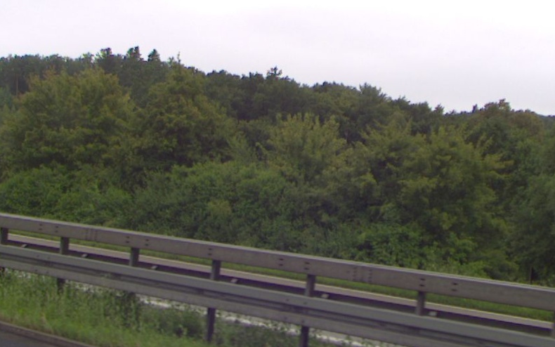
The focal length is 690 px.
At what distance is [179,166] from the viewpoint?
103 feet

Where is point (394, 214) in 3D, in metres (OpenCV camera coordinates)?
(4.30, 1.46, 25.54)

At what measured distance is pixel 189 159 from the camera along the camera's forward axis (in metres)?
38.7

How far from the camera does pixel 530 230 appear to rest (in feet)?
165

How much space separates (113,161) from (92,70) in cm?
522

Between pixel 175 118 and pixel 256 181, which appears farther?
pixel 175 118

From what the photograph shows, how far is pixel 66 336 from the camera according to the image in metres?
8.25

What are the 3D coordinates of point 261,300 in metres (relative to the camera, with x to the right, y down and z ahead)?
(-0.18, 1.38, 7.72)

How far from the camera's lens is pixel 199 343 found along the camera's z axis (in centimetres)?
784

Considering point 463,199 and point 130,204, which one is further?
point 130,204

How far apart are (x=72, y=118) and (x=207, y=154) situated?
959cm

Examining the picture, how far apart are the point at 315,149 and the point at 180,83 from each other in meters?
7.27

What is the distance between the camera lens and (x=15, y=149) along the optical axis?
40.0 m

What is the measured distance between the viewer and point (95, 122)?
1452 inches

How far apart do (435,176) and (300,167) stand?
6658 mm

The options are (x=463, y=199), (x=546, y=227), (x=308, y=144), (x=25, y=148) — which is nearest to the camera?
(x=463, y=199)

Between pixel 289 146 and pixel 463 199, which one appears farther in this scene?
pixel 289 146

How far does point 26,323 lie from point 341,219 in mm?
19421

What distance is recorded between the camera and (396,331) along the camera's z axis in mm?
6862

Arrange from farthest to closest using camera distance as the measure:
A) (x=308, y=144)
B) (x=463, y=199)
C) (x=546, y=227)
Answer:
(x=546, y=227), (x=308, y=144), (x=463, y=199)

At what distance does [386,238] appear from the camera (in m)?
24.8

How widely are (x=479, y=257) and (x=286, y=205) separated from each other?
762cm

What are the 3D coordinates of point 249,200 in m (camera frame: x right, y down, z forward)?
(-1.19, 1.08, 28.64)
